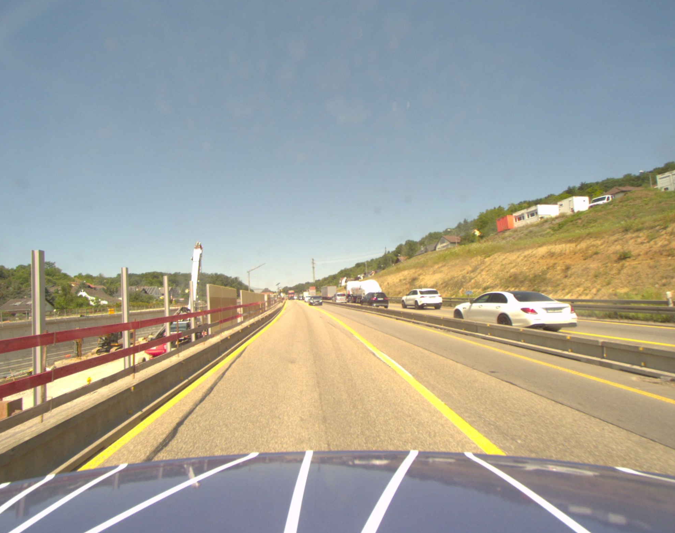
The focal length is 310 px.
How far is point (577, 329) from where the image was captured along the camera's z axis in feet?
30.8

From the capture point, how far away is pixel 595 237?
1099 inches

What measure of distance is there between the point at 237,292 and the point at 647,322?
130 feet

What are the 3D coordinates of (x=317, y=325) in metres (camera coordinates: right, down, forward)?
(-1.18, 3.18, 16.33)

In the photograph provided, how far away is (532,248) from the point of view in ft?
114

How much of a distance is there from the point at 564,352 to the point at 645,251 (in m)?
20.9

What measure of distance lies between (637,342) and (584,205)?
179 feet

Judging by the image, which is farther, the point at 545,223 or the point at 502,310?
the point at 545,223

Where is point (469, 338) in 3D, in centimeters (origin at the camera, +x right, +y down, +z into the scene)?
(425, 243, 1046)

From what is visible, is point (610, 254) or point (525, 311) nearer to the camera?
point (525, 311)

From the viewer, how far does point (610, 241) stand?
25.7 metres

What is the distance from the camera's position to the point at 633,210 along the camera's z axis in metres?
38.6

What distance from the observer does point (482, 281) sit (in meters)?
34.7

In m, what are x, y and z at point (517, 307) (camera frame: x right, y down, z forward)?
(5.81, 1.41, 10.68)

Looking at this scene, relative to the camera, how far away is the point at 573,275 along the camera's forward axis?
2435cm

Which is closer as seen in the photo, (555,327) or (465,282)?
(555,327)

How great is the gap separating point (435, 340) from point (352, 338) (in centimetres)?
279

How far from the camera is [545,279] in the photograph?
26.3 meters

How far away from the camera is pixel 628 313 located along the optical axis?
13.9 meters

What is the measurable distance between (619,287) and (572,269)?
5722mm

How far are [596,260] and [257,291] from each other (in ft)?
190

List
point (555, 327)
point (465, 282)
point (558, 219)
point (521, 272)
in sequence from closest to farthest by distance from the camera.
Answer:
point (555, 327) < point (521, 272) < point (465, 282) < point (558, 219)

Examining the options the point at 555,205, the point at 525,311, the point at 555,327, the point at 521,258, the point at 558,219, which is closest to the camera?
the point at 555,327
